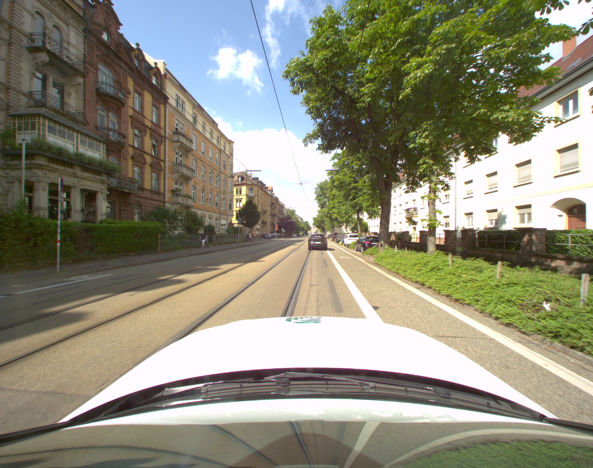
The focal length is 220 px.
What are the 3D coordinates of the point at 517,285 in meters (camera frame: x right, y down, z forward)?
(4.20, 1.02, 4.29)

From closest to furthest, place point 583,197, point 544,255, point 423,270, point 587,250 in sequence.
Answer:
point 423,270 < point 544,255 < point 587,250 < point 583,197

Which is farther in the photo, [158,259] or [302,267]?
[158,259]

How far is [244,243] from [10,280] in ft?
78.2

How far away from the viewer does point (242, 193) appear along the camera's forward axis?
63.2 metres

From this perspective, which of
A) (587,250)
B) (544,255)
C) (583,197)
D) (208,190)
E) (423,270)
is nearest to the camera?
(423,270)

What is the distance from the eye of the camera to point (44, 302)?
15.7 feet

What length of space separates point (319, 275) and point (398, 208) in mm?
35781

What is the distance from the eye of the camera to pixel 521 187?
51.1 ft

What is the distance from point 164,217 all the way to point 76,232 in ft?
30.2

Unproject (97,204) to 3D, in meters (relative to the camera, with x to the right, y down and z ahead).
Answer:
(-14.72, -1.99, 16.08)

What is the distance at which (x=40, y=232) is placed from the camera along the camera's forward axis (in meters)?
9.26

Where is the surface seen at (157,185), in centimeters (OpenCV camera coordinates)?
(-1608, -519, 2487)

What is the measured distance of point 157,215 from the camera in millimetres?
18863

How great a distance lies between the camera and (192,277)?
757cm

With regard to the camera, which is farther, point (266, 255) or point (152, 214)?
point (152, 214)

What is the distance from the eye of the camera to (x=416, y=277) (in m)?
7.27

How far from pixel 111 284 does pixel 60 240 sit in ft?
13.6

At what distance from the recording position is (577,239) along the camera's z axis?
9.44 m

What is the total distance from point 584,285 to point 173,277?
10.2 m

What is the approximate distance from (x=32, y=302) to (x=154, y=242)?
1195 cm

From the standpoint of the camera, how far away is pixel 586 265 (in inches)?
270

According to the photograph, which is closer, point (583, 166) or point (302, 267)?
point (302, 267)
